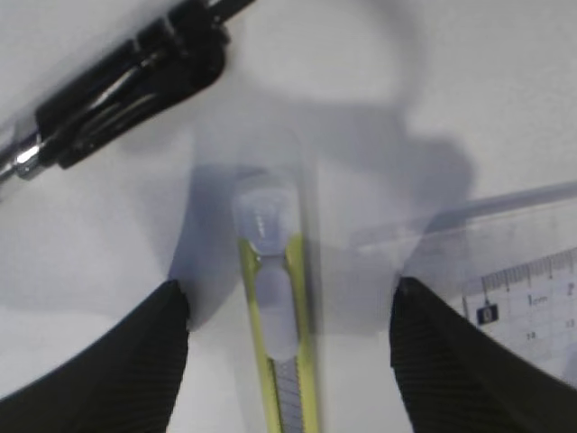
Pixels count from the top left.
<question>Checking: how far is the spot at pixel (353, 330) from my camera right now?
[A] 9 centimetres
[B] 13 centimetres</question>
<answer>[B] 13 centimetres</answer>
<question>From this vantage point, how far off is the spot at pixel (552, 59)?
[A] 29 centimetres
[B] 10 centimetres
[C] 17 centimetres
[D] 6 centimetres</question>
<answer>[B] 10 centimetres</answer>
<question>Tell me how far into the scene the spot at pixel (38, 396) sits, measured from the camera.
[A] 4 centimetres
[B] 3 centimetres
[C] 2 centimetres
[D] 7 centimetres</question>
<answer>[D] 7 centimetres</answer>
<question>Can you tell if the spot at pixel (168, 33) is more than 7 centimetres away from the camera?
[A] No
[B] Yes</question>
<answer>[B] Yes</answer>
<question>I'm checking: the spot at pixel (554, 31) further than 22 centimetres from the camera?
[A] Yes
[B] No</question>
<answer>[B] No</answer>
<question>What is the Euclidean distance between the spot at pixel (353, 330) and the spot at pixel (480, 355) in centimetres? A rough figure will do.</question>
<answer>5 centimetres.</answer>
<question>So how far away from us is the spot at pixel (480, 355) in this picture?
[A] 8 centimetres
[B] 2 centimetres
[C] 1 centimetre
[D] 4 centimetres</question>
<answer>[A] 8 centimetres</answer>
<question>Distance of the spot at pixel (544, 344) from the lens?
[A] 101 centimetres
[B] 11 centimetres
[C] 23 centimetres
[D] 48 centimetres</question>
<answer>[B] 11 centimetres</answer>
